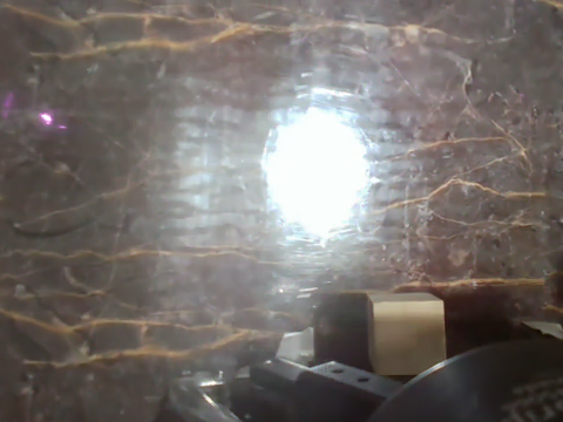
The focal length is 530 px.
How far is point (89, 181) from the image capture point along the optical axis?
0.261 meters

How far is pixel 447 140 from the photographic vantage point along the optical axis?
0.815ft

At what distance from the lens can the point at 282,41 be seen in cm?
25.7

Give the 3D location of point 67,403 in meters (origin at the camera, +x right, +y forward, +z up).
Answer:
(-0.099, 0.255, -0.090)

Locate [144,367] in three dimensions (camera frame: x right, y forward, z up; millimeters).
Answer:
(-63, 253, -73)

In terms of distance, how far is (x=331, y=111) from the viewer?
254mm

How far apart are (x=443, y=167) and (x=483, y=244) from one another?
4.1 centimetres

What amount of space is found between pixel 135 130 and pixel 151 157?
1.5cm

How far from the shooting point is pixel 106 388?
254 millimetres

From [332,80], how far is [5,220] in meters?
0.169

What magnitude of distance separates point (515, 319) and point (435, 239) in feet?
0.171

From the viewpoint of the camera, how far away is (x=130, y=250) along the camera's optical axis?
0.257 m

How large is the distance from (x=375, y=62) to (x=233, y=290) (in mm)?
128

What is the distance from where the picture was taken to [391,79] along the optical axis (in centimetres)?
25.2

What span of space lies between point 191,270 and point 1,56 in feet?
0.454

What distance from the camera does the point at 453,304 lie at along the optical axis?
244 millimetres

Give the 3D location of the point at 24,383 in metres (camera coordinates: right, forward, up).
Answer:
(-0.119, 0.257, -0.081)

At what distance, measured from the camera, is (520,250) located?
0.796ft
